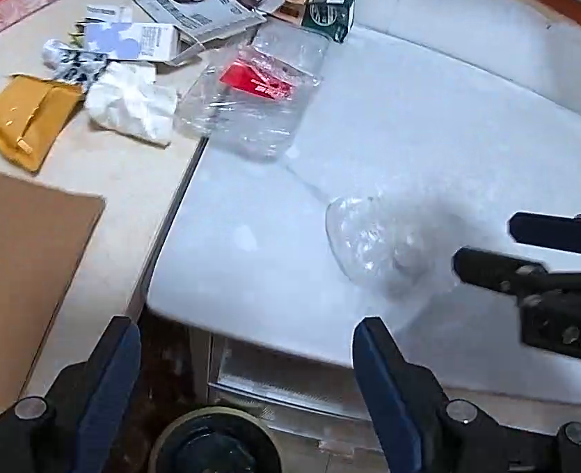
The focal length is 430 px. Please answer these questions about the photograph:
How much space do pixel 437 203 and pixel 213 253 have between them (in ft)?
0.604

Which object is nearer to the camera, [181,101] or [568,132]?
[181,101]

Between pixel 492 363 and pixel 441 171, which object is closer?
pixel 492 363

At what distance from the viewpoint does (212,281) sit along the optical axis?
26.6 centimetres

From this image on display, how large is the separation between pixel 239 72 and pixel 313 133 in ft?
0.261

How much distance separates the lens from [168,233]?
27.6 cm

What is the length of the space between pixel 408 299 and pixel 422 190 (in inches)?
3.92

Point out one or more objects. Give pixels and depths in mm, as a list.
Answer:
- white tissue wad [132,102]: 287 mm
- red pack [5,5]: 345 mm
- green carton [330,14]: 408 mm
- red label [255,86]: 327 mm
- round bin [219,467]: 766 mm
- yellow packet [33,118]: 265 mm

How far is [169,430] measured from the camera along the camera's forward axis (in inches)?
25.32

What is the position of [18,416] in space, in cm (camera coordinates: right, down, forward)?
(-5.3, 3.7, 6.7)

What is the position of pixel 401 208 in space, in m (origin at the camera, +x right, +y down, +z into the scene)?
(0.087, -0.021, 0.325)

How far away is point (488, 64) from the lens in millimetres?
457

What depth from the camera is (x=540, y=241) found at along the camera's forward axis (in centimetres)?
21.0

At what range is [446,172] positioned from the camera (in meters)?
0.356

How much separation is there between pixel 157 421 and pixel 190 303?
1.478 ft

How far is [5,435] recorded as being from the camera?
0.062 meters

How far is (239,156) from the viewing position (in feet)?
1.053

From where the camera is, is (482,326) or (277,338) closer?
(277,338)
